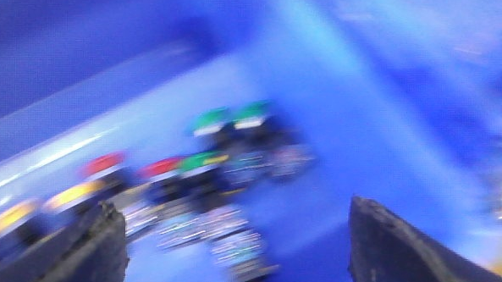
How far is the red button at [104, 163] in front of your fingers, counting only the gripper's forward direction? Reply in plain English. The red button at [104, 163] is 0.243 meters ahead.
How far laterally do the gripper fingers have to travel to be aligned with the red button at [104, 163]? Reply in plain English. Probably 0.109 meters left.
